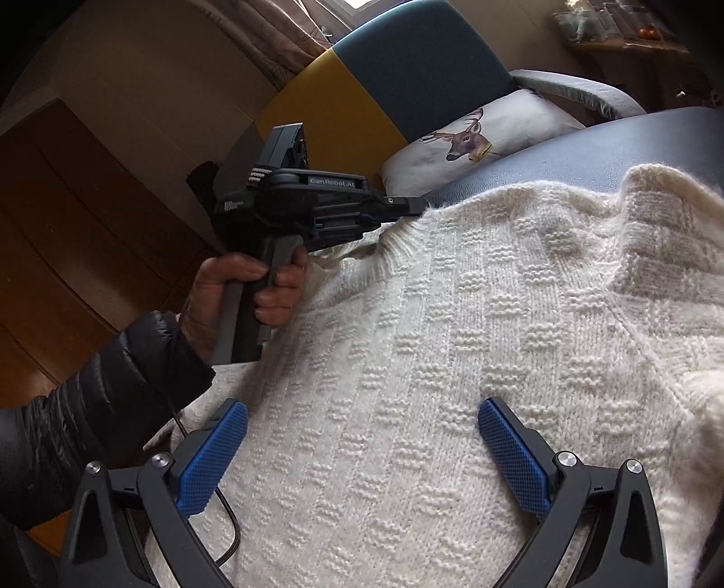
Prompt: Give the pixel coordinates of the sweater.
Response: x=453, y=339

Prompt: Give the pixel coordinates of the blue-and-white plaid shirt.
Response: The camera can't see the blue-and-white plaid shirt from here.

Prompt: Is the spot at x=475, y=164 less than 0.9 metres out from the lens?
Response: yep

